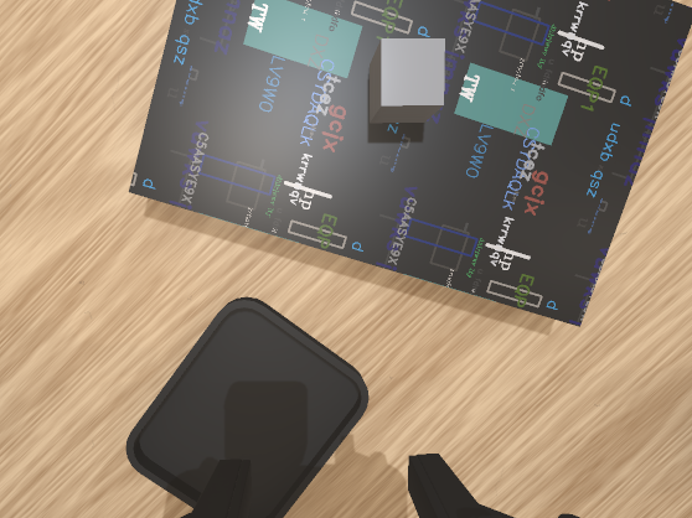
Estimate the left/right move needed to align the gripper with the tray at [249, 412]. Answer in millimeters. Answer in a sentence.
That's 35 mm left.

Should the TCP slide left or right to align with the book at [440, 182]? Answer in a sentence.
I'm going with right.

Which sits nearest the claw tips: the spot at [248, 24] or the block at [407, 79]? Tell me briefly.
The block at [407, 79].

